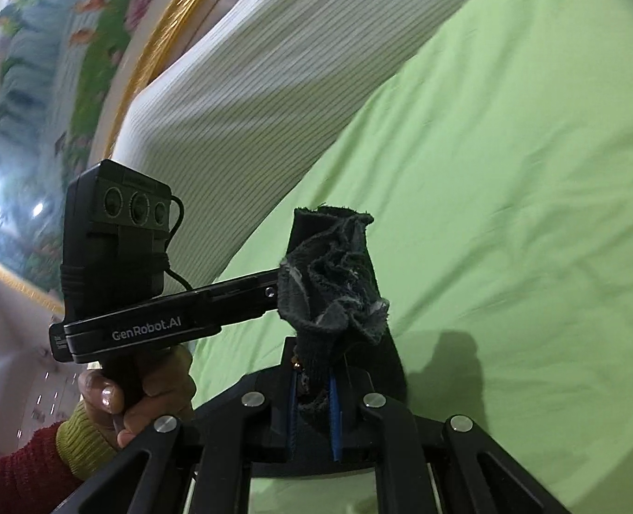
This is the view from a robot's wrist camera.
estimated depth of the point at (156, 142): 46.0 cm
nearer to lens (the point at (295, 55) / the point at (492, 268)): the point at (492, 268)
the point at (211, 218) depth value: 60.6 cm
distance from camera to the point at (368, 104): 39.1 cm
the point at (399, 136) z distance from camera: 32.2 cm
